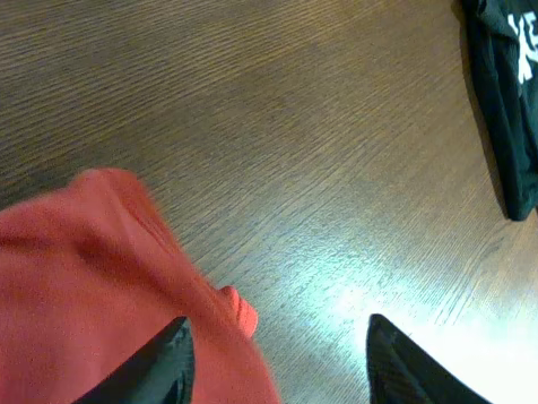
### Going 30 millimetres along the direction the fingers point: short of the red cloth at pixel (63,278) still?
yes

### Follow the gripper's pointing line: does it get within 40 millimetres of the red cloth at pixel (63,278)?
no

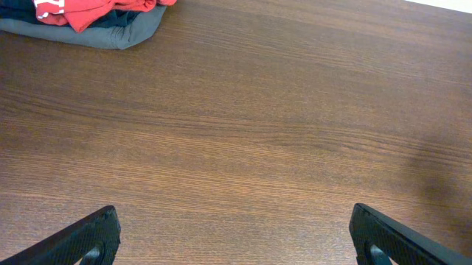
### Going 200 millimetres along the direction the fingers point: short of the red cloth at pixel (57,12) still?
yes

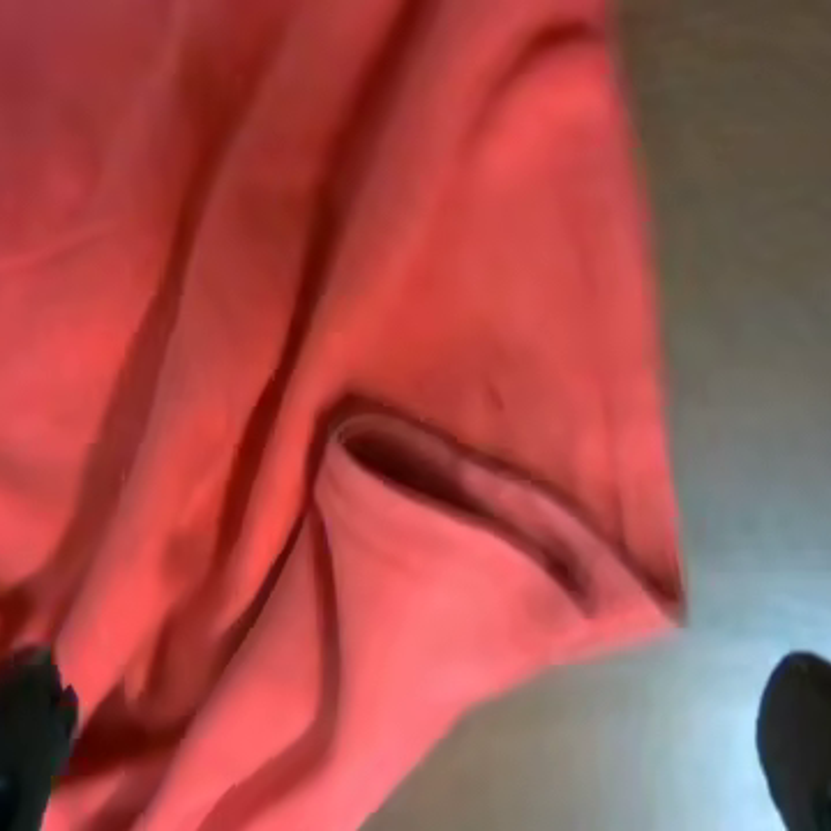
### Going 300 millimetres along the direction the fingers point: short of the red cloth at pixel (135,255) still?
no

